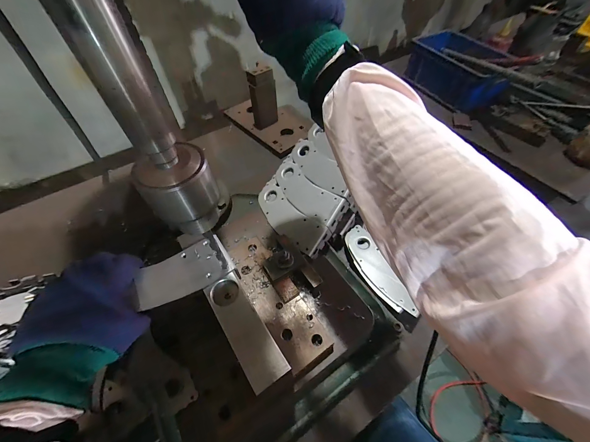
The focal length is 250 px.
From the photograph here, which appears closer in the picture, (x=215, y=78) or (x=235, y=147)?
(x=235, y=147)

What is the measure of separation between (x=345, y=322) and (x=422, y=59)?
93.5 cm

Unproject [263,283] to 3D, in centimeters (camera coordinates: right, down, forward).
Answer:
(-5.0, 9.8, 40.1)

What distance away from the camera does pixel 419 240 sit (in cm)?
18.9

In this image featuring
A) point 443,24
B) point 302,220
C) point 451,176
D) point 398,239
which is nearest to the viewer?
point 451,176

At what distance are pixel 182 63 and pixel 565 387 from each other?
121.2cm

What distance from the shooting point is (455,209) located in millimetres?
166

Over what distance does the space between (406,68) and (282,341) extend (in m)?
1.015

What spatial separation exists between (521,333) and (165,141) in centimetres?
23.7

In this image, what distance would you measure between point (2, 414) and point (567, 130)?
3.845ft

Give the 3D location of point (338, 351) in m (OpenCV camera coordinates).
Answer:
(0.061, 0.186, 0.362)

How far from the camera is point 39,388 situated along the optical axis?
8.33 inches

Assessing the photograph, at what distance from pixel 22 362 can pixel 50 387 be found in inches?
1.45

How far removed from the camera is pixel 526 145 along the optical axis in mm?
787

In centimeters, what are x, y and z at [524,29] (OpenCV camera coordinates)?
(77.1, -64.6, 85.5)

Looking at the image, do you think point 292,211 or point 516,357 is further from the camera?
point 292,211

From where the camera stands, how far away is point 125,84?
0.425ft

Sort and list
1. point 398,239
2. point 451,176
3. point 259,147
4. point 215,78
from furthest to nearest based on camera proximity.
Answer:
1. point 215,78
2. point 259,147
3. point 398,239
4. point 451,176

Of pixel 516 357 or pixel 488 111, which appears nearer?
pixel 516 357

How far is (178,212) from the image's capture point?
19.5 centimetres

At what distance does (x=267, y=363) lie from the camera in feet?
0.836

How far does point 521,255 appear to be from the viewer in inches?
5.68

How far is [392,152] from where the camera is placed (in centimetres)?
18.9
